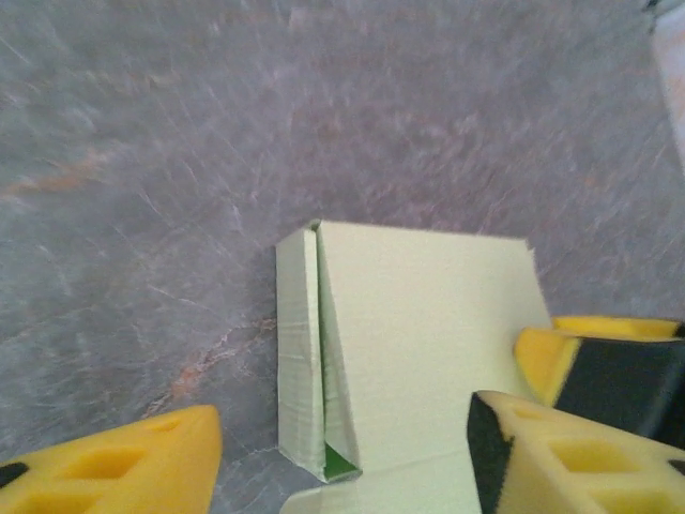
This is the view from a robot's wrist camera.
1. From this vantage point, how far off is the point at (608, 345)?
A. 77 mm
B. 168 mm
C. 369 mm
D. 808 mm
B. 168 mm
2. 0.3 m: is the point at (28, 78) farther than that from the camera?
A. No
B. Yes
A. No
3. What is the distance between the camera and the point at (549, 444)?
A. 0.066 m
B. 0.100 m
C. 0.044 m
A. 0.066 m
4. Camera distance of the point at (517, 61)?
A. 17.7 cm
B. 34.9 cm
B. 34.9 cm
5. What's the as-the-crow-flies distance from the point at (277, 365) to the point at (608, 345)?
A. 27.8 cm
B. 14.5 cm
B. 14.5 cm
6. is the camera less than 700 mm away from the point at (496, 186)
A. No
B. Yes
B. Yes
